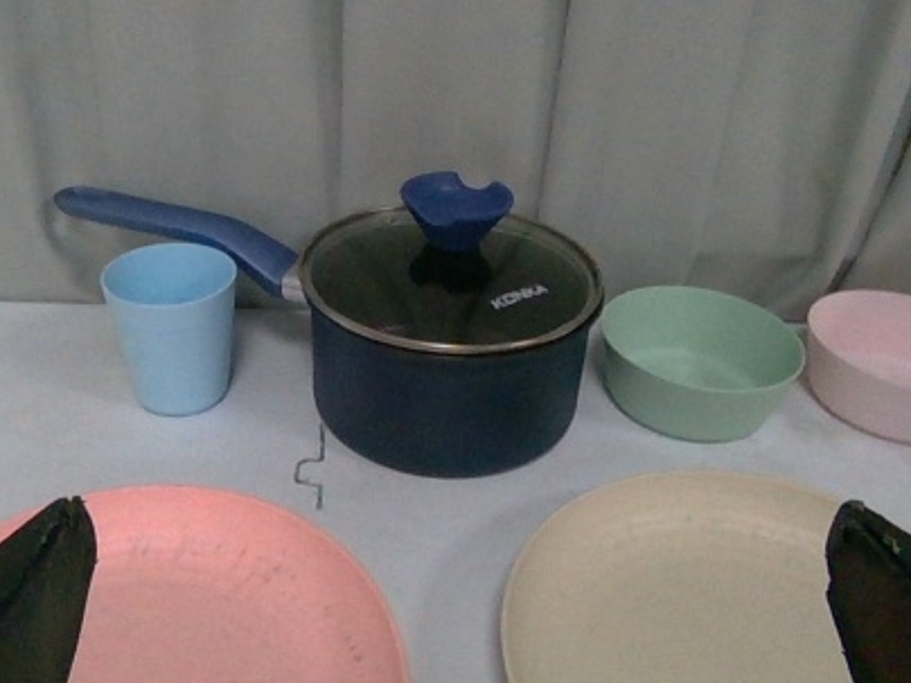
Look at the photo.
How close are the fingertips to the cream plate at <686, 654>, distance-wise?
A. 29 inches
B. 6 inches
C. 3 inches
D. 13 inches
D.
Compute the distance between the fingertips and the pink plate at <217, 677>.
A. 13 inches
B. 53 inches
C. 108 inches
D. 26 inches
A.
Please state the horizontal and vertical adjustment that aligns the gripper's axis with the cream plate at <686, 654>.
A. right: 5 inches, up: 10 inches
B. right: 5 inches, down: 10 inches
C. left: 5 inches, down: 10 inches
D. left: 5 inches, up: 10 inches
B.
